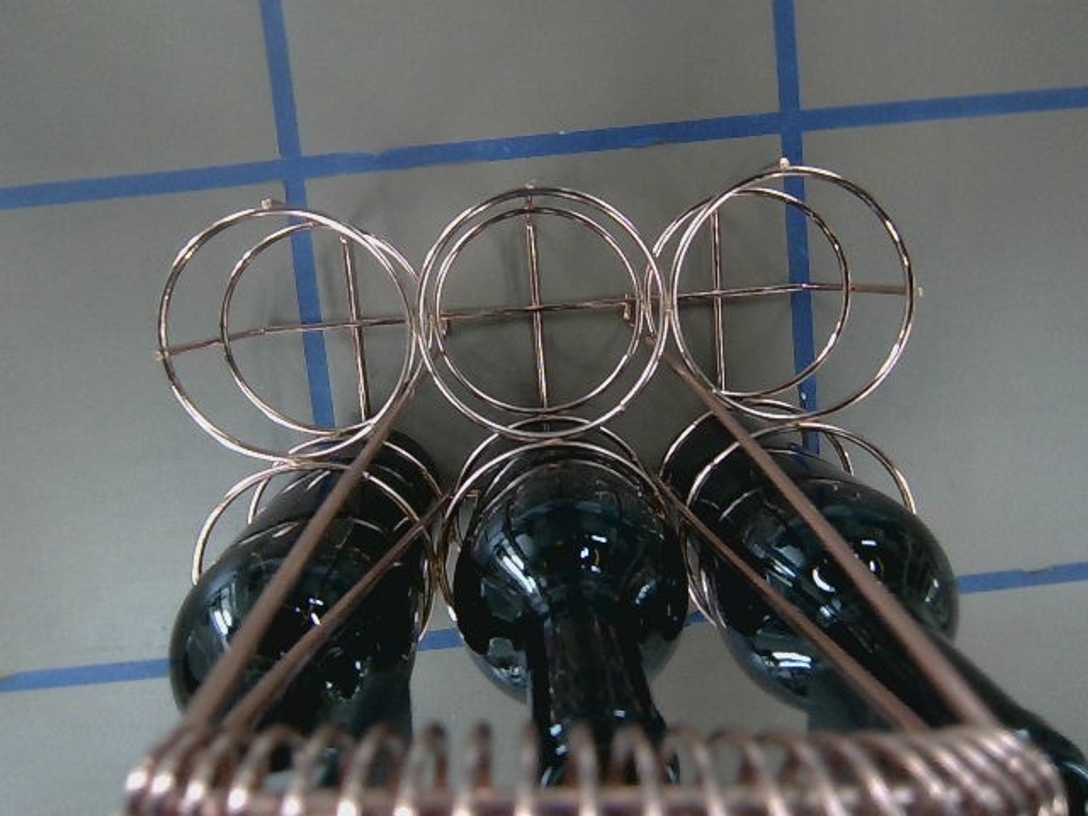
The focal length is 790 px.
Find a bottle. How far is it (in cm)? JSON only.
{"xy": [568, 573], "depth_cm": 21.8}
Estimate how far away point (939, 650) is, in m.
0.183
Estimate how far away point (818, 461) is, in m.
0.273
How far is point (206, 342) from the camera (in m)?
0.380
